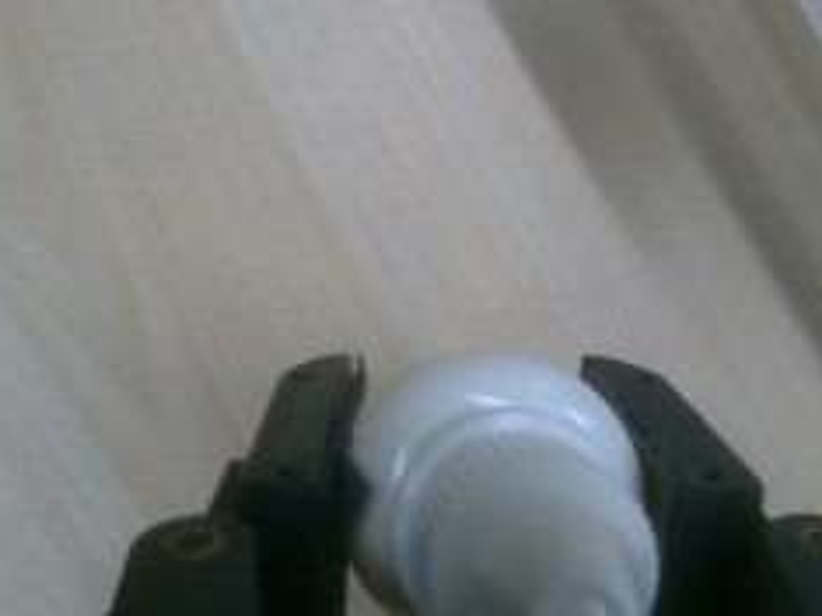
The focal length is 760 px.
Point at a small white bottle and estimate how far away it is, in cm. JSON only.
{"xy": [505, 551], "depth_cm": 6.7}
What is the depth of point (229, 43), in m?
0.146
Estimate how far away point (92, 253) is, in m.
0.142
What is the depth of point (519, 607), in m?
0.065
